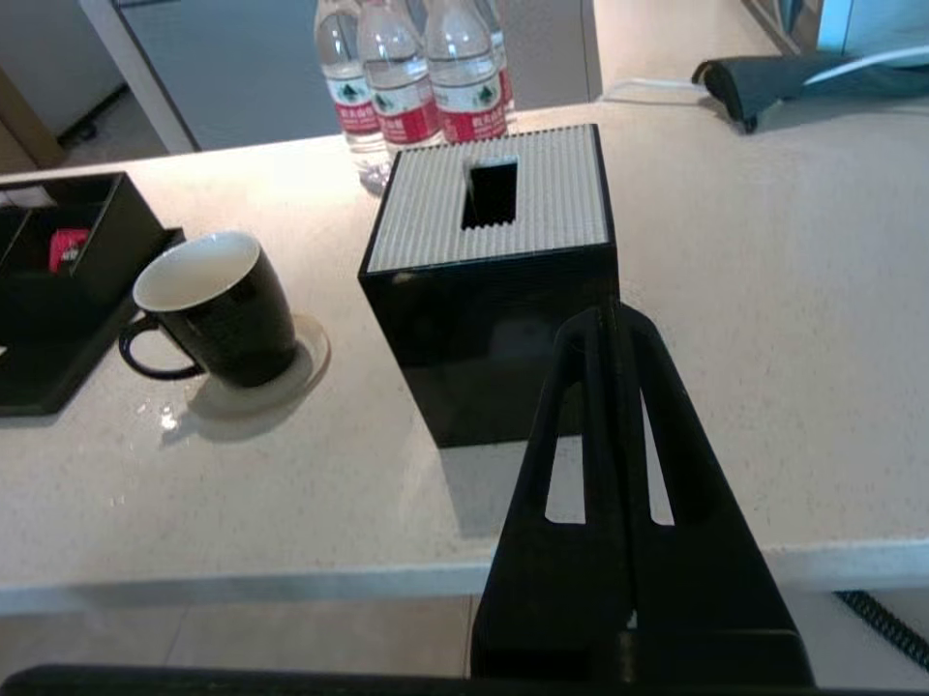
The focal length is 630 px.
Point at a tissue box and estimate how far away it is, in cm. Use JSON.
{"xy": [491, 272], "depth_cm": 30.2}
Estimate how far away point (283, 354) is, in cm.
49.0
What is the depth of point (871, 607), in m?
0.674
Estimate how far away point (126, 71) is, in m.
1.604
